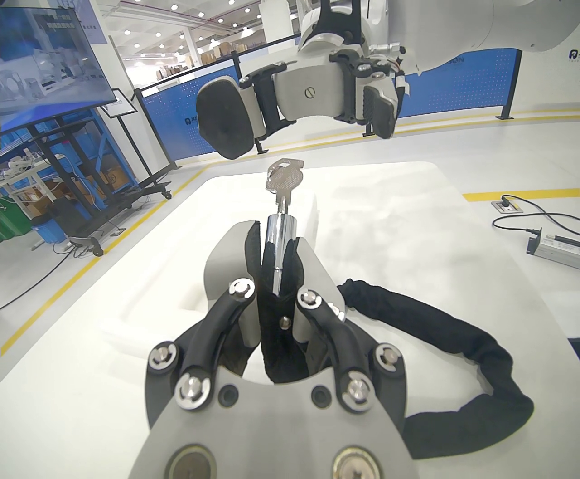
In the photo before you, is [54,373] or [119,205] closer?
[54,373]

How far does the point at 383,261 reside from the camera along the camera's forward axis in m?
0.28

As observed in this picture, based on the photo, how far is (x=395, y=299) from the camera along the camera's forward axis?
21.3 cm

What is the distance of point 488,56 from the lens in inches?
72.63

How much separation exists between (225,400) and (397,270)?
26.6 cm

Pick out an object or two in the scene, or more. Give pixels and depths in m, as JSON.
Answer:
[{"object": "silver key", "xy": [283, 178], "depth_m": 0.124}, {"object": "lock", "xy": [280, 246], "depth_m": 0.119}]

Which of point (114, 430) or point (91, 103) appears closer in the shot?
point (114, 430)

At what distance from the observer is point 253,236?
111mm

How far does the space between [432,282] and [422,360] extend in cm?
9.9

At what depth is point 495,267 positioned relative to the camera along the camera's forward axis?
0.24 m

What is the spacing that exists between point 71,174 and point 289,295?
9.905ft

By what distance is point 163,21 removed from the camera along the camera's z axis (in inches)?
129.44

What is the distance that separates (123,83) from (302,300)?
13.262 feet

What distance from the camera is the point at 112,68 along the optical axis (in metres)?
2.59

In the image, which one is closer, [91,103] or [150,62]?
[91,103]

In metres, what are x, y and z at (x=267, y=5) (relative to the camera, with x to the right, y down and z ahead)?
(-0.130, -3.219, 2.712)

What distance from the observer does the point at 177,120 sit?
312.2 cm

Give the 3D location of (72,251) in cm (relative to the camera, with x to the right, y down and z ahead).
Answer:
(-194.9, 7.8, 196.3)
